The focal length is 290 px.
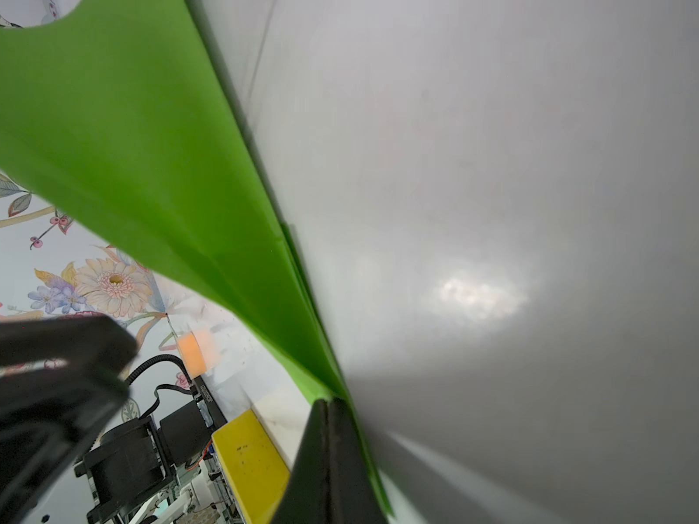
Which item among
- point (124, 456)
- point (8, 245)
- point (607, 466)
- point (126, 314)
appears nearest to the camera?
point (607, 466)

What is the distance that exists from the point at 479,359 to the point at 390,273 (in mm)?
20

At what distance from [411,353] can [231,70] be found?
0.267 ft

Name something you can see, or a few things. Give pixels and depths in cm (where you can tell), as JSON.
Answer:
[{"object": "small yellow block", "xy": [250, 463], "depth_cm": 18.3}, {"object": "paper", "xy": [122, 158]}]

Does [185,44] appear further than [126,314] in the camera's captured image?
No

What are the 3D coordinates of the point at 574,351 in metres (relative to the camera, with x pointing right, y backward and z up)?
(0.029, -0.040, -0.011)

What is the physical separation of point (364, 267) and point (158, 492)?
44.5cm

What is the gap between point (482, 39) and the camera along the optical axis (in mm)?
34

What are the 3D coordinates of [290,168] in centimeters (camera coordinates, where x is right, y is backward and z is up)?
(-1.5, -7.2, 2.2)

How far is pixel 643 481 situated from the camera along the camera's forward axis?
40 millimetres

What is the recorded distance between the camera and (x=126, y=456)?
0.344 m

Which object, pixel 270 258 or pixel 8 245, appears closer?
pixel 270 258

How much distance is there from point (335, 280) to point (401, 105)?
0.140 ft

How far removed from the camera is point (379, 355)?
0.072 meters

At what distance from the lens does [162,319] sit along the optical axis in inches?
25.31

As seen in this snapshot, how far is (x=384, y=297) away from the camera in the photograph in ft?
0.209

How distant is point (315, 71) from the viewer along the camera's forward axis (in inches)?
2.12

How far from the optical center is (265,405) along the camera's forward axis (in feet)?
0.582
